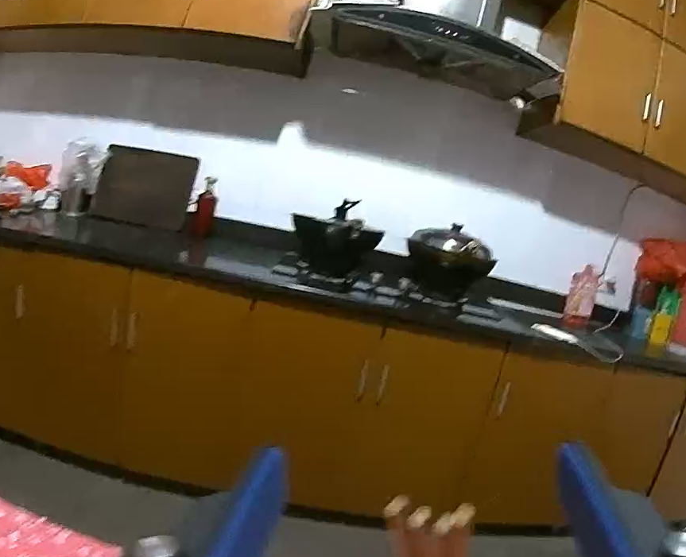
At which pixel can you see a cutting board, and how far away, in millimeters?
[142, 195], 1802 millimeters

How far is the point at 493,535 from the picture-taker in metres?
1.525

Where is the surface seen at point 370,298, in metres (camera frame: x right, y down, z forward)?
(0.079, 0.056, 1.396)

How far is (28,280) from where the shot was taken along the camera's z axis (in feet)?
4.321

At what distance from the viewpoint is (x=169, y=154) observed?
1816 mm

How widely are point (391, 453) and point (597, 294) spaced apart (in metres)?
1.217

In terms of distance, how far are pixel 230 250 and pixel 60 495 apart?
39.21 inches

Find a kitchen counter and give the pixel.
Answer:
[234,260]

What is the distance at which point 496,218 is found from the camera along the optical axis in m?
1.922

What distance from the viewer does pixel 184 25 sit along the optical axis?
143.9 cm

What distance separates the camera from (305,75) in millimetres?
1832

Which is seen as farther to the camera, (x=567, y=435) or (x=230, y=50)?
(x=230, y=50)

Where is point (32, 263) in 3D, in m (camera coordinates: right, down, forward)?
(-0.983, -0.073, 1.311)

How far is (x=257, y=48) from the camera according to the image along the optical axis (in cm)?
157.4

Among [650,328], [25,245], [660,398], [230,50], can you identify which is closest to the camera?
[25,245]

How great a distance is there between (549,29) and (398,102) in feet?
2.333

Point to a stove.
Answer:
[386,290]

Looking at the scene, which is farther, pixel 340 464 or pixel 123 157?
pixel 123 157

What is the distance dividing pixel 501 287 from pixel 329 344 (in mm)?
909

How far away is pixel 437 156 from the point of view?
6.194ft
